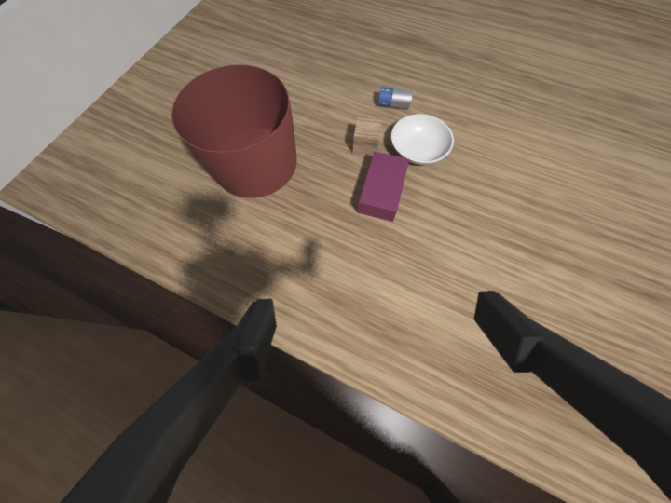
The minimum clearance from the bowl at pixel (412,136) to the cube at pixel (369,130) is 0.8 inches.
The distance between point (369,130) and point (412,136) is 3.9 inches.
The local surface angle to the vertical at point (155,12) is 0°.
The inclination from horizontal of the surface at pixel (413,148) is 0°.
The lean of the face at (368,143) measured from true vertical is 1°.
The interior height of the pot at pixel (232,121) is 4.7 inches.
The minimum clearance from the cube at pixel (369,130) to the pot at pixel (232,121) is 4.0 inches.
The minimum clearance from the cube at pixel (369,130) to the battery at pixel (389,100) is 2.9 inches.
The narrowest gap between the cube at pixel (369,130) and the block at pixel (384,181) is 0.7 inches.
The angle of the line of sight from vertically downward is 21°.
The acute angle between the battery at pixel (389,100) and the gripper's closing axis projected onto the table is 11°.
